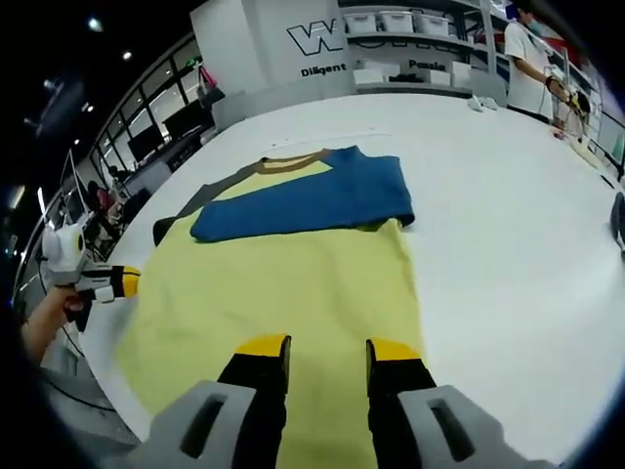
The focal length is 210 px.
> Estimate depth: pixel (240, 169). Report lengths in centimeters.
37.5 centimeters, roughly.
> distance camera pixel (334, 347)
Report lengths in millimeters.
Close to 133 millimeters.
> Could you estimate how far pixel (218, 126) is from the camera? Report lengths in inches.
Somewhere near 73.6 inches.
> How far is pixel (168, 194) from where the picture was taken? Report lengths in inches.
Somewhere near 17.5 inches.
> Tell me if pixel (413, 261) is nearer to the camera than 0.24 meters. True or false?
true
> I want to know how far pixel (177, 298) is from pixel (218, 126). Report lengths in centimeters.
Straight line: 244.1 centimeters.
